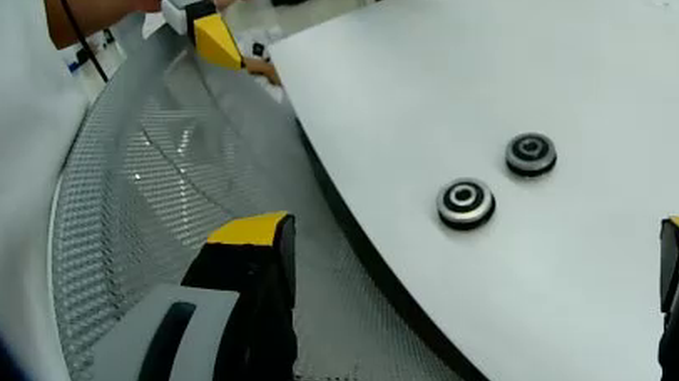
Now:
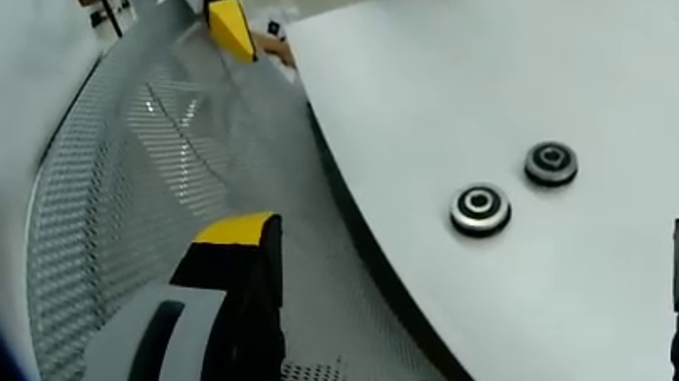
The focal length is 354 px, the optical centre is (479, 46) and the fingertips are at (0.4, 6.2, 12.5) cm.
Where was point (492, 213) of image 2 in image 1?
[476, 205]
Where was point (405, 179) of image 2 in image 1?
[392, 180]
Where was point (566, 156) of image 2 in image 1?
[544, 145]
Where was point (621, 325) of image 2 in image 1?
[611, 310]
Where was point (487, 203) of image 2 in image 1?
[471, 196]
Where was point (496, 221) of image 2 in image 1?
[481, 213]
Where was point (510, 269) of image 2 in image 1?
[499, 260]
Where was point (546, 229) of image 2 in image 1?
[530, 219]
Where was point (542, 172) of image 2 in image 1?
[522, 163]
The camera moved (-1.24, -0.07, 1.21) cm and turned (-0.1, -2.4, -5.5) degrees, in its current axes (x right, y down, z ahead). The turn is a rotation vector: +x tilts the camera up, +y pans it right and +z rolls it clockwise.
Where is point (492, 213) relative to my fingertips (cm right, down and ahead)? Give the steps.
Same point in image 1: (476, 205)
Lens distortion: too large to triangulate
Estimated depth ≈ 22.6 cm
Right of the camera ≈ 0.9 cm
Down from the camera ≈ 11.5 cm
Offset = (right, down, depth) - fingertips = (0.9, 11.5, 22.6) - (0.4, 6.2, 12.5) = (0.5, 5.3, 10.1) cm
If I closed now, would that point be between the fingertips? no
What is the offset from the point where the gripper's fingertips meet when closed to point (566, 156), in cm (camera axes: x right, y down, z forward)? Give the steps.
Same point in image 1: (544, 145)
Lens distortion: too large to triangulate
Estimated depth ≈ 27.2 cm
Right of the camera ≈ 7.0 cm
Down from the camera ≈ 8.9 cm
Offset = (right, down, depth) - fingertips = (7.0, 8.9, 27.2) - (0.4, 6.2, 12.5) = (6.6, 2.7, 14.7) cm
If I closed now, would that point be between the fingertips? no
